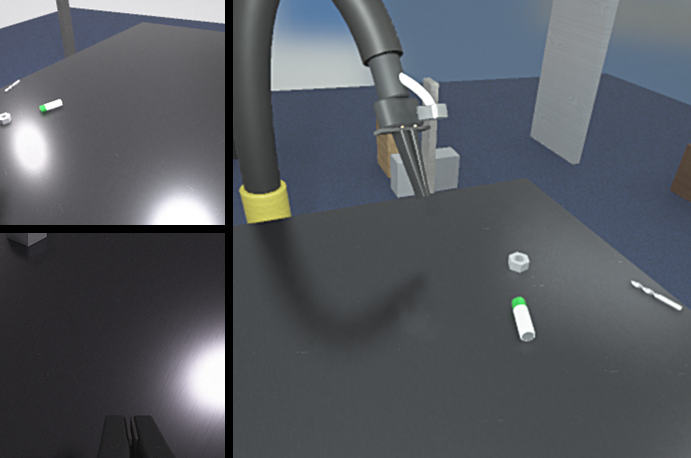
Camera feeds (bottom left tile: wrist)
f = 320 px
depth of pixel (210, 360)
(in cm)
26 cm
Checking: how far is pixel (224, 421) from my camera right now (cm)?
25 cm
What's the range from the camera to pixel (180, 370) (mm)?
252 mm
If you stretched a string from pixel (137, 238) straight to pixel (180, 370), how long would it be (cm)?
13 cm
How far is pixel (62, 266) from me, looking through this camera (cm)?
26 cm
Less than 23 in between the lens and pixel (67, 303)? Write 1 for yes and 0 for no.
1
